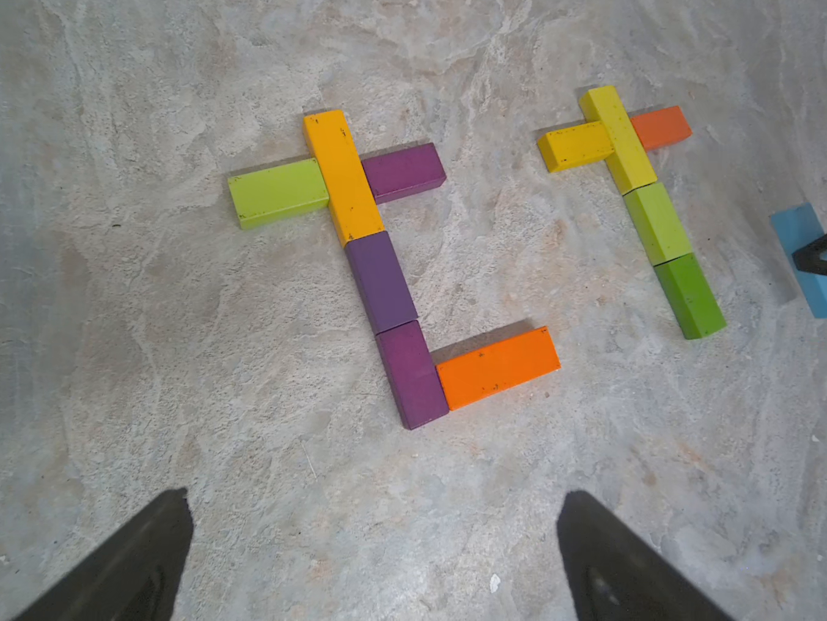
(1) I'd like to know the width of the purple block at pixel (x=417, y=390). Answer in cm.
Solution: About 3.0 cm
(2) How far back from the lens is the purple block at pixel (x=417, y=390) (cm)?
Solution: About 25.2 cm
